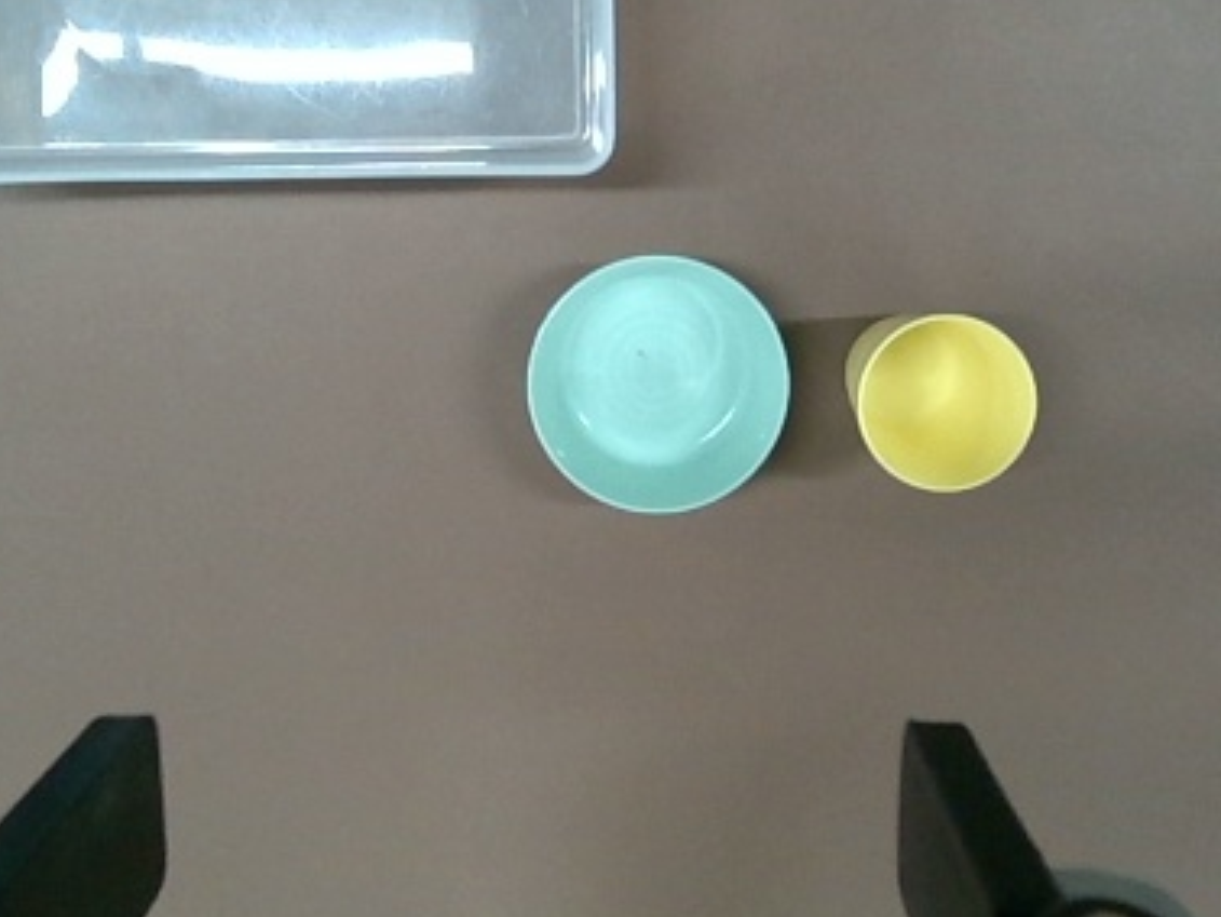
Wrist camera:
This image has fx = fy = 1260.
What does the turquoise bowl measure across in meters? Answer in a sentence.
From the image, the width of the turquoise bowl is estimated at 0.123 m.

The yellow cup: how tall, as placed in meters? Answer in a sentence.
In this pose, the height of the yellow cup is 0.072 m.

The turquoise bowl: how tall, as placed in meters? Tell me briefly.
The turquoise bowl stands 0.021 m high.

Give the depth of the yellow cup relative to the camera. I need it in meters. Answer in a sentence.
The distance from the camera to the yellow cup is 0.592 m.

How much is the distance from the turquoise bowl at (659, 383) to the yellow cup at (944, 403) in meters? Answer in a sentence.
The actual distance between the turquoise bowl at (659, 383) and the yellow cup at (944, 403) is close to 0.136 m.

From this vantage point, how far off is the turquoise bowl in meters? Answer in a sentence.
The camera sees the turquoise bowl at a depth of 0.619 m.

